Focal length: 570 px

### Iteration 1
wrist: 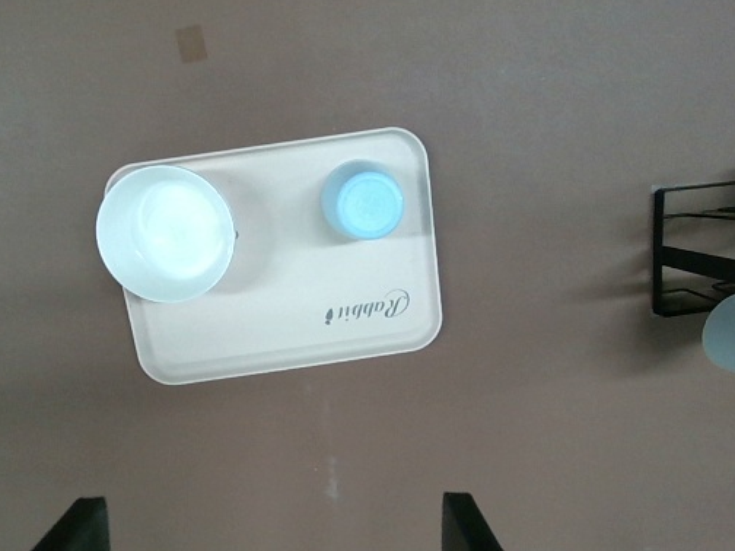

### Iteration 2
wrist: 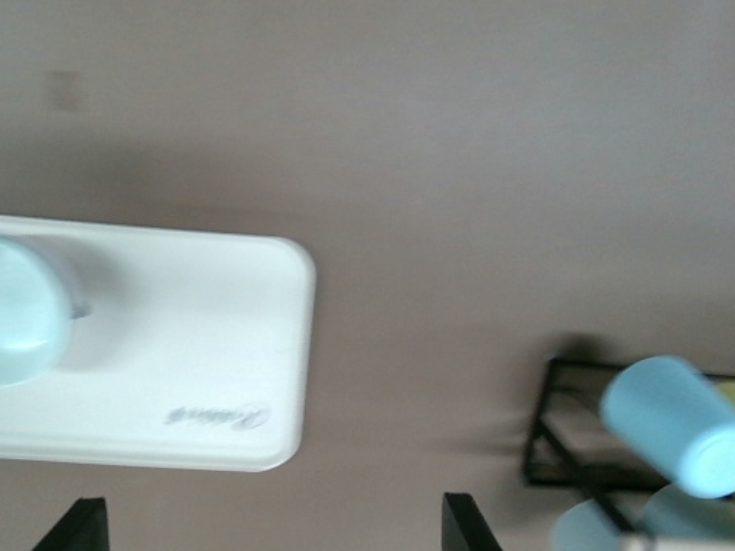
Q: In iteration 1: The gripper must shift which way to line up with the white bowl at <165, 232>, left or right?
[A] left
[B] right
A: [A] left
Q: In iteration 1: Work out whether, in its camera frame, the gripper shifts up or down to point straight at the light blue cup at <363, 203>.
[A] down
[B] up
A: [B] up
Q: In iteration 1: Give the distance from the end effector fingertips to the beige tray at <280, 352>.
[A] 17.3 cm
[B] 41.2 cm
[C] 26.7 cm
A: [B] 41.2 cm
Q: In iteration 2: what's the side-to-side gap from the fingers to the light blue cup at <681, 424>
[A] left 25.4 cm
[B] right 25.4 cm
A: [B] right 25.4 cm
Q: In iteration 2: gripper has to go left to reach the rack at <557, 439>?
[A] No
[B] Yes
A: [A] No
